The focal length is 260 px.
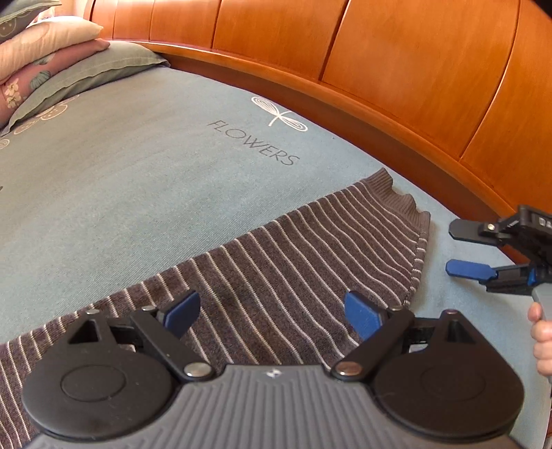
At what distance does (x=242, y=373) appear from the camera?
0.06 m

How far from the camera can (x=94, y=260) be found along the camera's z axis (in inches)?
6.81

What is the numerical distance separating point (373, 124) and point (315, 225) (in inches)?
8.57

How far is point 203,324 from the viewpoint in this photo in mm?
168

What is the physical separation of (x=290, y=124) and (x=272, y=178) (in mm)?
156

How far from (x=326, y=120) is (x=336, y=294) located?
0.31m

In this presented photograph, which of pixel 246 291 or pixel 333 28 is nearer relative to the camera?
pixel 246 291

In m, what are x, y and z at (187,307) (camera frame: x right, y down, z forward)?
(-0.043, 0.037, 0.119)

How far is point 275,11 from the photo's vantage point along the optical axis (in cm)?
33.1

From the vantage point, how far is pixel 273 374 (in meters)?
0.06

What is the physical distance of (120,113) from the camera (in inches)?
12.88

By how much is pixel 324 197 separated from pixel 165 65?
1.873ft

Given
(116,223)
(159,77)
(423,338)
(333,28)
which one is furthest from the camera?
(159,77)

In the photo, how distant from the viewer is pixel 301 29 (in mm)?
333

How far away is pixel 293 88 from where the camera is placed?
384 millimetres

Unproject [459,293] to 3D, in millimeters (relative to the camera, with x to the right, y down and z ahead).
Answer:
(212, 69, 231)

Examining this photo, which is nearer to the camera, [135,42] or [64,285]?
[64,285]

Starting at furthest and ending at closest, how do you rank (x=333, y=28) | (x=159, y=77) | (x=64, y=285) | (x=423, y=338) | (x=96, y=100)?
(x=159, y=77)
(x=96, y=100)
(x=333, y=28)
(x=64, y=285)
(x=423, y=338)

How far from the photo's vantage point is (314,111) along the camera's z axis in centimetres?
40.3

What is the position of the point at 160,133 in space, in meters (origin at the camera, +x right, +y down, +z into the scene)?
(-0.151, -0.133, 0.303)

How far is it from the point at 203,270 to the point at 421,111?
0.37 meters

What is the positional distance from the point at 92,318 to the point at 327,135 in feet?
1.30

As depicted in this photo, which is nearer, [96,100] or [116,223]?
[116,223]
